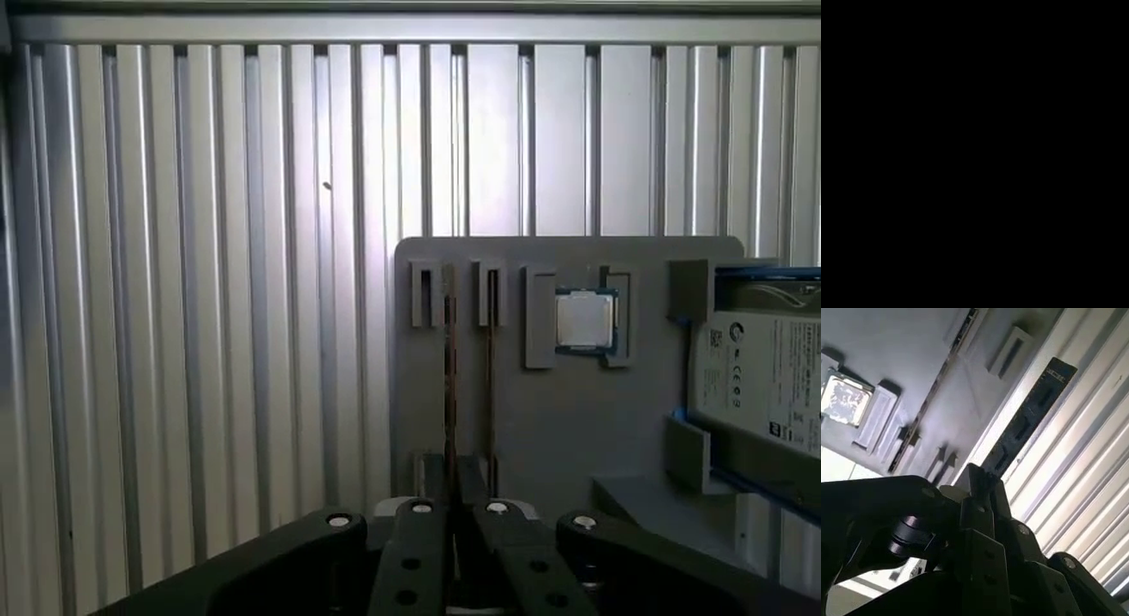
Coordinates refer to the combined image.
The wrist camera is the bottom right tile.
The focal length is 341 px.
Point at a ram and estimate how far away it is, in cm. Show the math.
Location: (1037, 405)
Edges: (991, 473), (1065, 363)
Span in pixels = sqrt((1065 - 991)^2 + (473 - 363)^2) = 133 px
True span ≈ 5.3 cm
Distance = focal length * true span / span in pixels = 341 * 5.3 / 133 = 13.6 cm
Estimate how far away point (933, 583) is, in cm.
8.4
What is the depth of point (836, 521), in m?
0.081
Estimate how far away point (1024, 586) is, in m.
0.094
